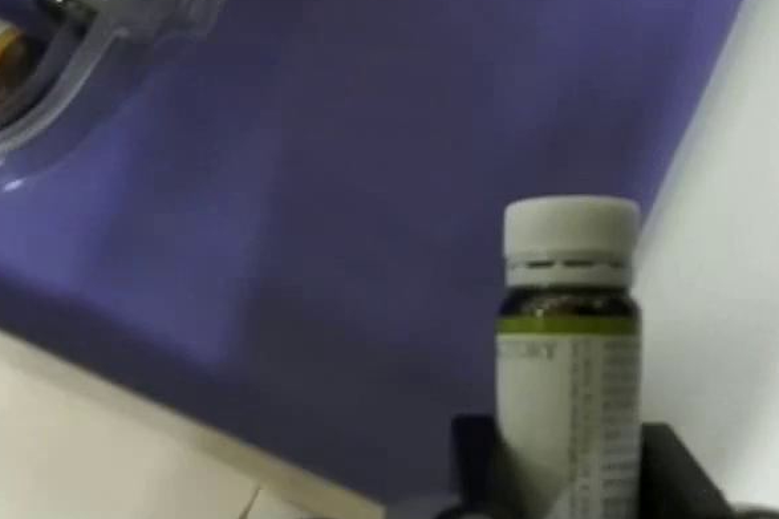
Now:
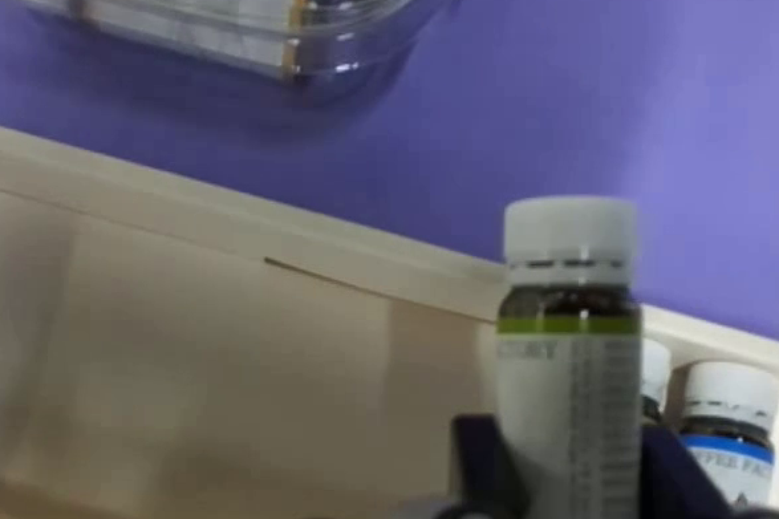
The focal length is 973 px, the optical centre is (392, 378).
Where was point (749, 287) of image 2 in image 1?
hidden
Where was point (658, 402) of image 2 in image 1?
out of view
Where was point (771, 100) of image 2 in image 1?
hidden
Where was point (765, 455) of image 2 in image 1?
out of view
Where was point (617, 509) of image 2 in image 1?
moved
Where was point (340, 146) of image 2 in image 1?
[50, 211]
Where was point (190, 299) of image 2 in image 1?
out of view
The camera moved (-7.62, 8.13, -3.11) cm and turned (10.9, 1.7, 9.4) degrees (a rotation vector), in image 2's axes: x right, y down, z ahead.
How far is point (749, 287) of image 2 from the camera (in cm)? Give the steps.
Match in image 1: hidden, so can't triangulate
Depth by eye: about 25.9 cm
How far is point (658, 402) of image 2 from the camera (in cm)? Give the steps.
Match in image 1: out of view, so can't triangulate
Depth by eye: about 23.6 cm
